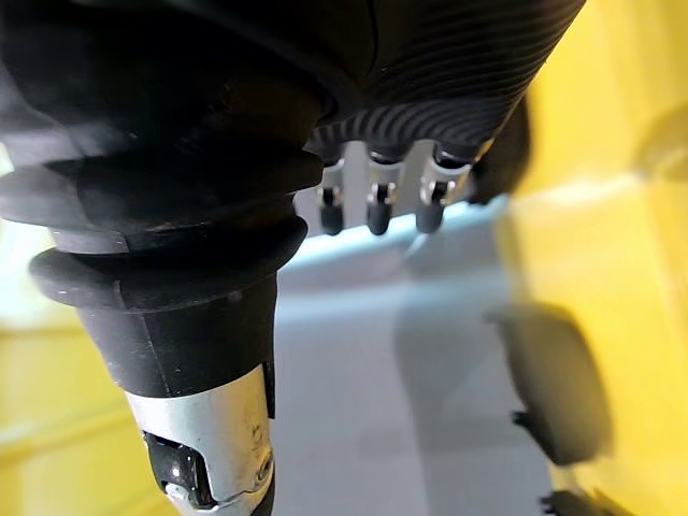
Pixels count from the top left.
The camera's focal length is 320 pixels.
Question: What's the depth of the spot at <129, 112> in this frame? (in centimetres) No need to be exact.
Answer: 5 centimeters

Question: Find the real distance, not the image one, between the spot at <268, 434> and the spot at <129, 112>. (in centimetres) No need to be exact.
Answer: 9 centimeters

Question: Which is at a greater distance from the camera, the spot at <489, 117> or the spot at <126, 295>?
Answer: the spot at <489, 117>

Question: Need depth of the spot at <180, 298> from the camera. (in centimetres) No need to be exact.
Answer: 6 centimeters

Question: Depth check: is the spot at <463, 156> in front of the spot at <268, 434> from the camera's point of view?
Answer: no

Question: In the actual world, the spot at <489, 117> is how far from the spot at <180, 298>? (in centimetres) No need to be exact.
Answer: 10 centimeters

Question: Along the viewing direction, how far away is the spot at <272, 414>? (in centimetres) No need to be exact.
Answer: 10 centimeters

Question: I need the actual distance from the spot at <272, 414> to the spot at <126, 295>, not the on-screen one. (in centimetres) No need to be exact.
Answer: 6 centimeters

